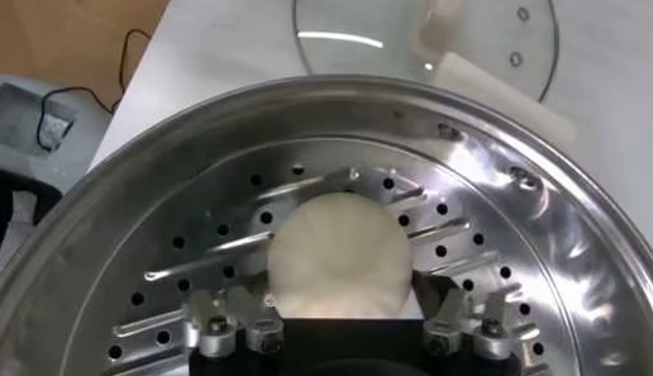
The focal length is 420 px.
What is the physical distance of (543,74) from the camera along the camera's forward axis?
0.450 meters

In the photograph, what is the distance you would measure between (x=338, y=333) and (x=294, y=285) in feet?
0.235

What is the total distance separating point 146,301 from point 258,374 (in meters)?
0.113

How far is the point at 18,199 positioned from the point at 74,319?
75.9 centimetres

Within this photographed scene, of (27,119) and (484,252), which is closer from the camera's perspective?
(484,252)

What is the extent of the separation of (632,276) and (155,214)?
0.233 metres

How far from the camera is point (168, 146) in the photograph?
0.176 meters

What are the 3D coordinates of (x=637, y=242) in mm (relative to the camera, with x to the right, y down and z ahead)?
(138, 24, 188)

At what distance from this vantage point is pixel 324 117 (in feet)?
0.707

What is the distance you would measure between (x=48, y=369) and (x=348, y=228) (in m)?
0.155

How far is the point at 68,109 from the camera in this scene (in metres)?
0.916

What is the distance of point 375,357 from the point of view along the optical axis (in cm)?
14.8

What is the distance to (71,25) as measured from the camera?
1.173 m

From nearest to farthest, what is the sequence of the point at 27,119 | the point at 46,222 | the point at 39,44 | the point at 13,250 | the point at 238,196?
1. the point at 46,222
2. the point at 238,196
3. the point at 13,250
4. the point at 27,119
5. the point at 39,44

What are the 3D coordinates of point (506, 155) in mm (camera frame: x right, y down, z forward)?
(86, -16, 201)

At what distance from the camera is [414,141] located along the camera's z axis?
0.765ft

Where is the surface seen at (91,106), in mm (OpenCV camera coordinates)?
(-534, -184, 939)

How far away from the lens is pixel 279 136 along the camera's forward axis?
0.772ft

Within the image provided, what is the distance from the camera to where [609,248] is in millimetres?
191

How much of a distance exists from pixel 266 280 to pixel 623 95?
454 mm

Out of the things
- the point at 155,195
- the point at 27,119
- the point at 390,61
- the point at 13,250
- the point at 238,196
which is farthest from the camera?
the point at 27,119

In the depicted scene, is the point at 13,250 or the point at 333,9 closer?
the point at 333,9

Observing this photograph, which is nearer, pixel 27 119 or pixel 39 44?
pixel 27 119
